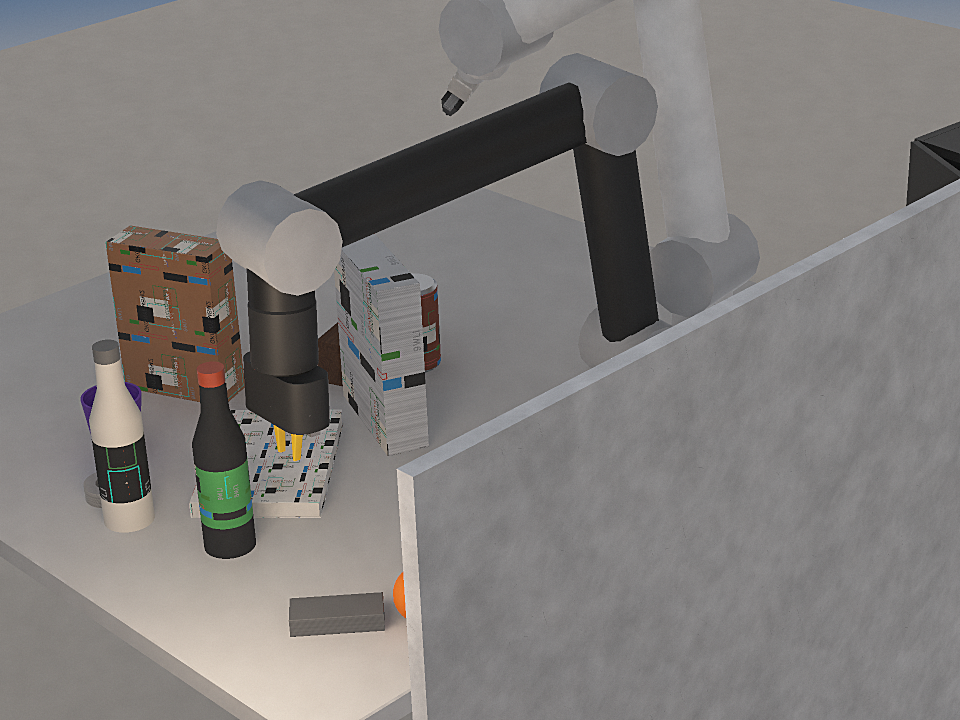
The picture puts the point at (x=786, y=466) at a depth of 1.99 m.
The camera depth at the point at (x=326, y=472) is 2.31 m.
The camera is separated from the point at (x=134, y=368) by 2.54 m.
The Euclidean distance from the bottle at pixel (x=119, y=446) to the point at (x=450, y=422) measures 0.46 m.
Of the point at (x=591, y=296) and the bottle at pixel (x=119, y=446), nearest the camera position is the bottle at pixel (x=119, y=446).
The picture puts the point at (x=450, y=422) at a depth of 2.45 m.
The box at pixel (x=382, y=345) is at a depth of 2.31 m.
